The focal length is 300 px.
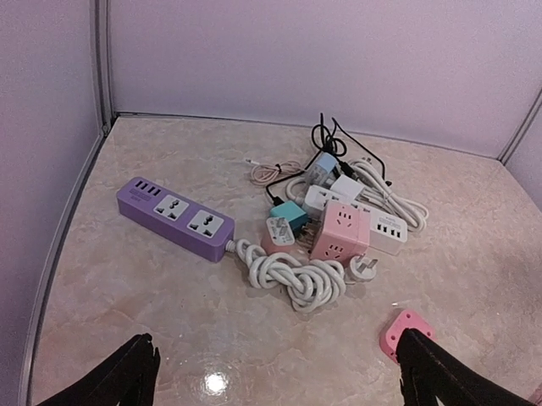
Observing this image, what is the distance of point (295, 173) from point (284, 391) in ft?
1.085

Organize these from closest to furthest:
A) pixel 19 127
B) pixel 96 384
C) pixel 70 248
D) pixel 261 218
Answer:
pixel 96 384
pixel 19 127
pixel 70 248
pixel 261 218

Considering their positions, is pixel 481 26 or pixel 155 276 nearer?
pixel 155 276

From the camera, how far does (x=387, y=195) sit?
45.8cm

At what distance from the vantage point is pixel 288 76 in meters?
0.565

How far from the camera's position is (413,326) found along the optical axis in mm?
309

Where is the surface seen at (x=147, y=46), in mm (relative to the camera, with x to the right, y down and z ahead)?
(-230, -292, 470)

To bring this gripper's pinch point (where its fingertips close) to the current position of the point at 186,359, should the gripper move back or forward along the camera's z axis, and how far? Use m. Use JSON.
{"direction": "forward", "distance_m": 0.162}

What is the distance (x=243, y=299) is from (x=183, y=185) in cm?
19.7

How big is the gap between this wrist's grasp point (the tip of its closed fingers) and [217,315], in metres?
0.223

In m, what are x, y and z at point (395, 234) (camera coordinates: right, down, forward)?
(0.174, 0.044, 0.394)

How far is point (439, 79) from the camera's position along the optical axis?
60.3 cm

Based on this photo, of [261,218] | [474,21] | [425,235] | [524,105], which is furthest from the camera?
[524,105]

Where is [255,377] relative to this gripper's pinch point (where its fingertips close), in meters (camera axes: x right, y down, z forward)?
(-0.018, 0.119, 0.163)

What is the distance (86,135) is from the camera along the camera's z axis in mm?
468

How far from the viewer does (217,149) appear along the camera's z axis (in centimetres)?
50.4

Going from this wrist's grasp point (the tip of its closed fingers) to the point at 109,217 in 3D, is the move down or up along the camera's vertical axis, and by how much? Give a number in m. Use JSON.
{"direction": "up", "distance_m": 0.032}

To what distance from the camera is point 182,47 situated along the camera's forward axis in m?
0.487

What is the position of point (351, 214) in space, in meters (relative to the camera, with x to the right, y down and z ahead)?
(0.099, 0.013, 0.362)

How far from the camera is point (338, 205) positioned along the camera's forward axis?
368 millimetres

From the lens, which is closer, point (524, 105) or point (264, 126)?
point (264, 126)

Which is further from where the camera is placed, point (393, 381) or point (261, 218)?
point (261, 218)

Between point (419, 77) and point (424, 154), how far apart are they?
188 millimetres

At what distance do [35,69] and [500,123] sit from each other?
1114 mm

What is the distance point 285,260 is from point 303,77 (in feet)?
1.325

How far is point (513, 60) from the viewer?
0.570 metres

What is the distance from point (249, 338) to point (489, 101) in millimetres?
866
